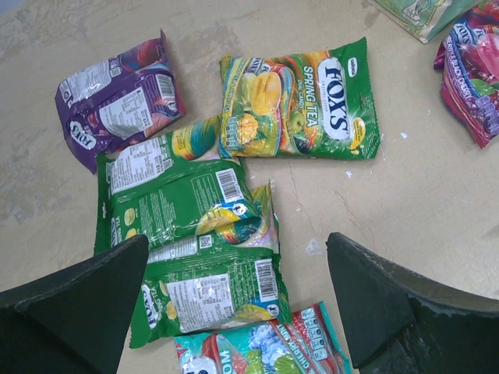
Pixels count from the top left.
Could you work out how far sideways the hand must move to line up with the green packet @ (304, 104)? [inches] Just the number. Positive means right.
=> 2.4
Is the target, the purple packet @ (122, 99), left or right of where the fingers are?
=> left
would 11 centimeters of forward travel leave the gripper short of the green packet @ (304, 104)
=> Yes
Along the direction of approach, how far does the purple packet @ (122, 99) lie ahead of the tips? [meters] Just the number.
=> 0.227
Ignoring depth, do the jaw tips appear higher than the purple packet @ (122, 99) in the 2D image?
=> No
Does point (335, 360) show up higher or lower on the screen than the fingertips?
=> Lower
